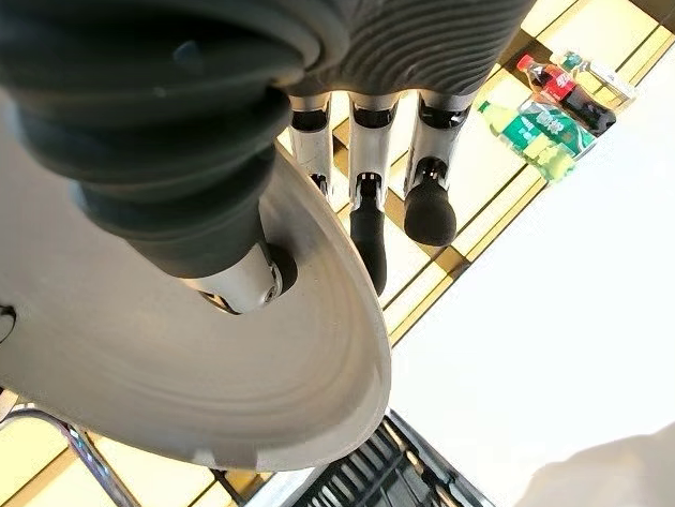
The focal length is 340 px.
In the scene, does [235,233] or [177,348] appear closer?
[235,233]

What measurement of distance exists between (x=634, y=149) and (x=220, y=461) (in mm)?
986

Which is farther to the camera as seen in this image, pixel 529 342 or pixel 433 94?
pixel 529 342

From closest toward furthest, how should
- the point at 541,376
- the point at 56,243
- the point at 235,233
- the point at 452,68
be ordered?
the point at 235,233 < the point at 452,68 < the point at 56,243 < the point at 541,376

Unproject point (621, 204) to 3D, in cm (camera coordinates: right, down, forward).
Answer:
(59.5, -10.2, 73.9)

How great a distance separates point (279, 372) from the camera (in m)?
0.19

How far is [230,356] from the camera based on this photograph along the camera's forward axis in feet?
0.63

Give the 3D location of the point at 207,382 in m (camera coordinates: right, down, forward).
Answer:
(-0.080, 0.079, 0.202)

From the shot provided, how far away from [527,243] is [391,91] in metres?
0.73

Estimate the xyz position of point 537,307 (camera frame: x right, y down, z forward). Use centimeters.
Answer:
(40.1, 10.9, 69.6)

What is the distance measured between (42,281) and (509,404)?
73.6 centimetres

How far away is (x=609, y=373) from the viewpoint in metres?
0.65

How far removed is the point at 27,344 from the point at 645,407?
899 millimetres

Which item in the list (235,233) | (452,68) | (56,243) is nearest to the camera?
(235,233)

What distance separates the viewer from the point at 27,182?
158 millimetres

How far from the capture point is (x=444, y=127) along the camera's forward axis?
6.07 inches

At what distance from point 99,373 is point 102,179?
0.21m

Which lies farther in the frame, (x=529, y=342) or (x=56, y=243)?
(x=529, y=342)

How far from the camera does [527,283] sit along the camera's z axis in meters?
0.71

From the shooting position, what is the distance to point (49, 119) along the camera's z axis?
0.04 m

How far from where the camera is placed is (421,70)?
10.6cm

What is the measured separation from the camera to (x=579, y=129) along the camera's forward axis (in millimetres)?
760

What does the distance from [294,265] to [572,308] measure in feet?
2.45
